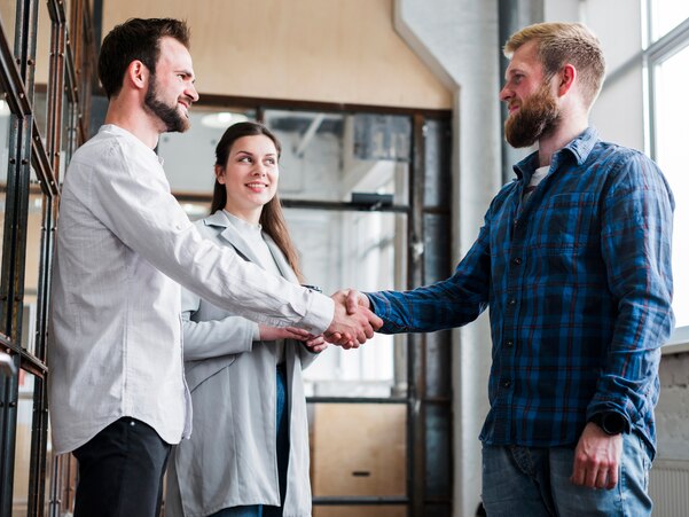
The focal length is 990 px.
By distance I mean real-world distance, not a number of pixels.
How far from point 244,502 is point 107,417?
63 cm

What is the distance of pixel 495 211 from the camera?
2324 mm

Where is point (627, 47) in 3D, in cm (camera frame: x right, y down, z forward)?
(148, -111, 520)

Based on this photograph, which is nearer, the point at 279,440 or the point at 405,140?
the point at 279,440

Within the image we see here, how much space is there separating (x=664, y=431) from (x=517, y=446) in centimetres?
250

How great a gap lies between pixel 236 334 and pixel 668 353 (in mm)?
2469

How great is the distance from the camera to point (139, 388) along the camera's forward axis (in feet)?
5.91

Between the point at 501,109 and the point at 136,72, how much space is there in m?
3.88

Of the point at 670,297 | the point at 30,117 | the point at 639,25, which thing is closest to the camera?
the point at 670,297

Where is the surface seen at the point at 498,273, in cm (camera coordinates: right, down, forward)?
(33, 3, 215)

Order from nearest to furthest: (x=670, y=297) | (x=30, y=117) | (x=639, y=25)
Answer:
(x=670, y=297) → (x=30, y=117) → (x=639, y=25)

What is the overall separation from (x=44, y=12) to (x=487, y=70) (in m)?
3.52

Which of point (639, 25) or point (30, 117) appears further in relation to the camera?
point (639, 25)

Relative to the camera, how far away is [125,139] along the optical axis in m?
1.97

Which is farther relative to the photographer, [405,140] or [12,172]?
[405,140]

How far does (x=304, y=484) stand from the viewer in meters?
2.40

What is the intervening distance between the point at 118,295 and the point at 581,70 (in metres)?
1.16

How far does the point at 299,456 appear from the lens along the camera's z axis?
2.41m

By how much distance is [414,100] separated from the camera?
5.80m

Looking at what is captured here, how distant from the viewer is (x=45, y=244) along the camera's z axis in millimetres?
2784

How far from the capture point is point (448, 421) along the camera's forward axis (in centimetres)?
568

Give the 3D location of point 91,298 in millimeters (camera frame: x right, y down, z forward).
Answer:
(-464, 74, 1823)

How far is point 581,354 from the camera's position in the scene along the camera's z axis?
1.94 meters
